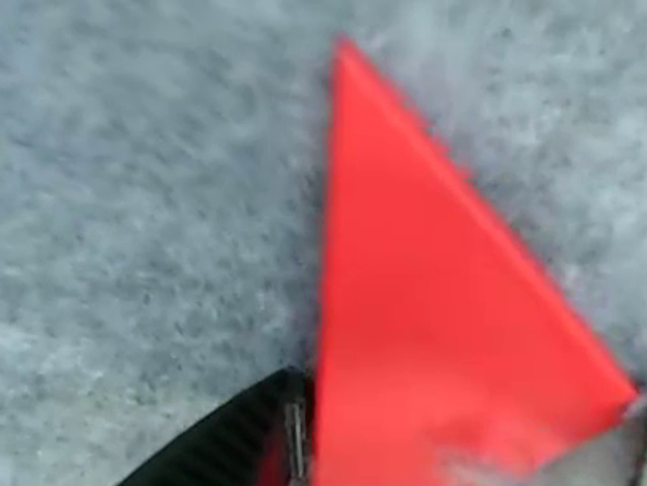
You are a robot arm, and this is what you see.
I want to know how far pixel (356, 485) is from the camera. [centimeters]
13.0cm

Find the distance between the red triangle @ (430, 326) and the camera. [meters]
0.116m

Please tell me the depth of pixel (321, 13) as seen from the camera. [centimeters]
10.6cm

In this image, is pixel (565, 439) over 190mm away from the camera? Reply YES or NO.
NO

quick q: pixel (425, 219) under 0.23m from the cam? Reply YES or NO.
YES

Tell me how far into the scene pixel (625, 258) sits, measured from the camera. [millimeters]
119mm

